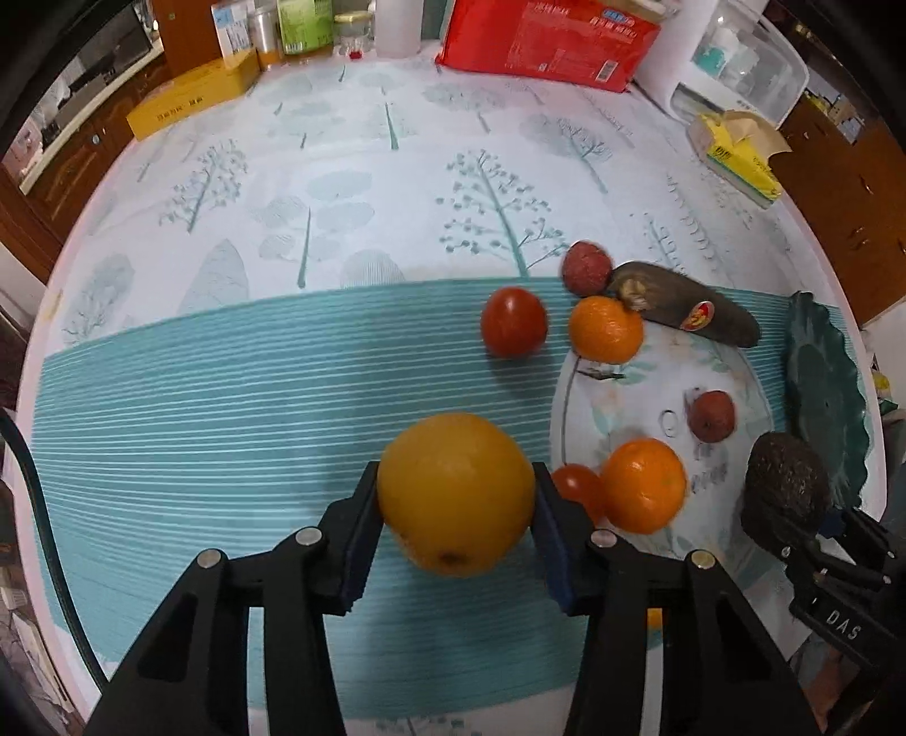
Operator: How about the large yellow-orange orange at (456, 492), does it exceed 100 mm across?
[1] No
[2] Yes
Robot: 1
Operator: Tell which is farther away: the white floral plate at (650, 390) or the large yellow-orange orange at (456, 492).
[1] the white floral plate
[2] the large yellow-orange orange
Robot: 1
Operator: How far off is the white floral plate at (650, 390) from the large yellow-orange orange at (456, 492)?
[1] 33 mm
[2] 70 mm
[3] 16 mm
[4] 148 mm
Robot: 4
